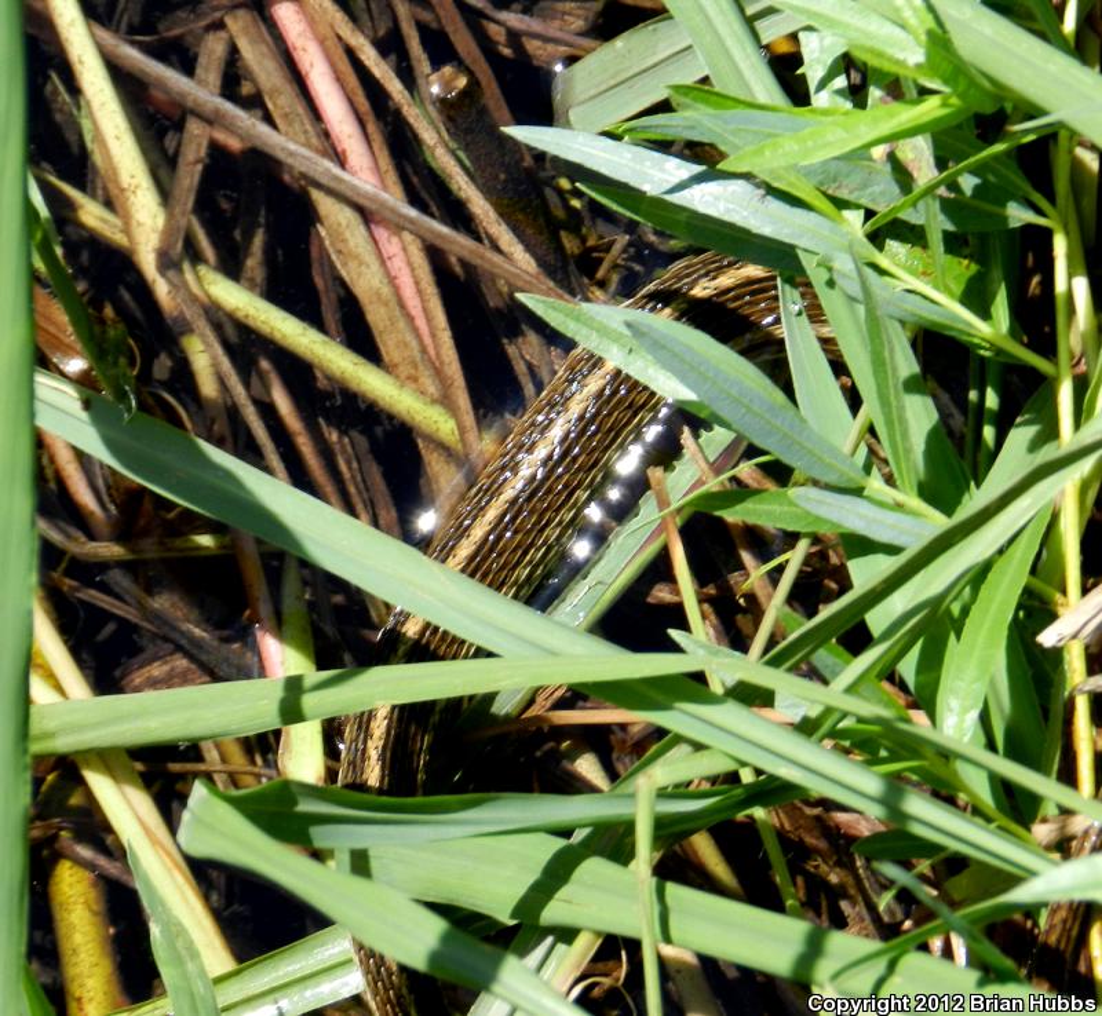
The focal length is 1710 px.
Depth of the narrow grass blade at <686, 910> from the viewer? 30.5 cm
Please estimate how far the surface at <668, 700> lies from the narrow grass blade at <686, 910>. 3.8 cm
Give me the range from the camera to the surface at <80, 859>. 43.9 cm
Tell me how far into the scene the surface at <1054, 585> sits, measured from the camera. 35.0 cm
